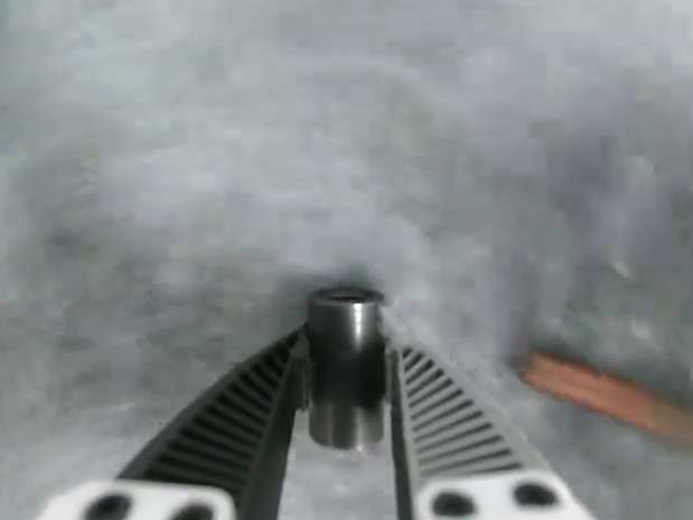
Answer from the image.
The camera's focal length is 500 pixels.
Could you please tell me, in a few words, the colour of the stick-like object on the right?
Reddish-brown

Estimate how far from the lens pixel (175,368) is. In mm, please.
About 130 mm.

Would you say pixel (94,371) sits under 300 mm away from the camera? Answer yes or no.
Yes.

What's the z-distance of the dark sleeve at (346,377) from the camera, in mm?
114 mm.

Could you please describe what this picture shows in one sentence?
A two-fingered gripper with ribbed dark fingers holds a shiny dark metal cylinder above a mottled grey surface, with a reddish-brown stick-like object lying to the right.

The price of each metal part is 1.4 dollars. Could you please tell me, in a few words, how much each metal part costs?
1.4 dollars

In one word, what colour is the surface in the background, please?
Grey

